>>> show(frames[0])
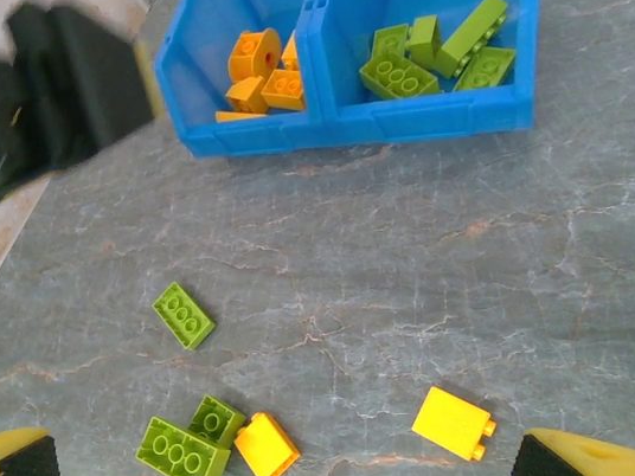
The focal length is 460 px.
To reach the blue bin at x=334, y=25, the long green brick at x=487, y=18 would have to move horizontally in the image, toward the left.
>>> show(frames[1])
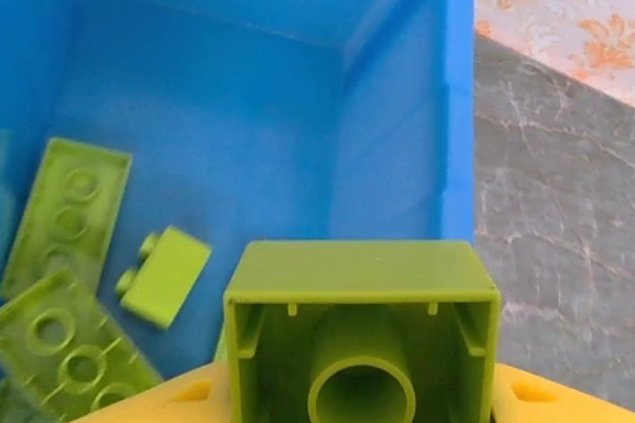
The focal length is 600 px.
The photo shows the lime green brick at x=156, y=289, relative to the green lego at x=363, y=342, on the left.
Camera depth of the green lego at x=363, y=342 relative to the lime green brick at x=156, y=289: closer.
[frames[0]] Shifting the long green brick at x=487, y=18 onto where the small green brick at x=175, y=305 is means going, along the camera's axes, 26.7 cm left, 23.9 cm down and 4.9 cm forward.
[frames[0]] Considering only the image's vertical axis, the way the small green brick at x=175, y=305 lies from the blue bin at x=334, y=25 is down.
